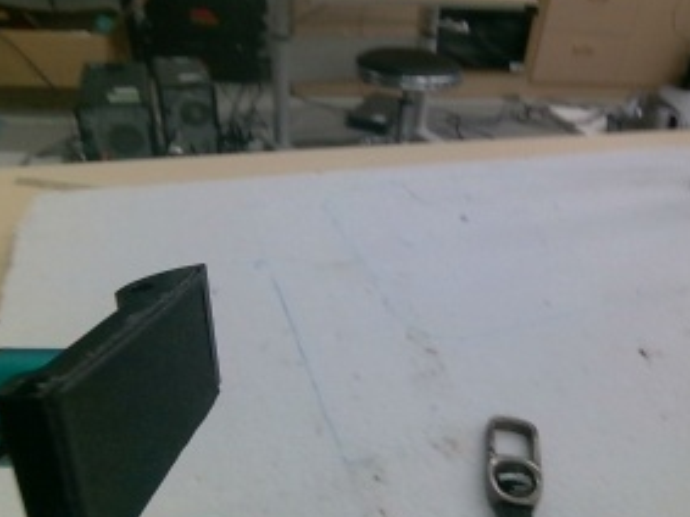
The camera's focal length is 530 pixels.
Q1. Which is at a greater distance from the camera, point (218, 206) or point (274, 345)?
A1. Point (218, 206).

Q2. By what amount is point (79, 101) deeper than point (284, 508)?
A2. 1195 mm.

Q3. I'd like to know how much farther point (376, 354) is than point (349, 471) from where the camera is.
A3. 54 mm.

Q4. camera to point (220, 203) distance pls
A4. 365 mm.

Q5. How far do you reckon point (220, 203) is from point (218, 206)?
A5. 3 mm.

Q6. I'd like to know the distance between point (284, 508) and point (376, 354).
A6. 85 mm.

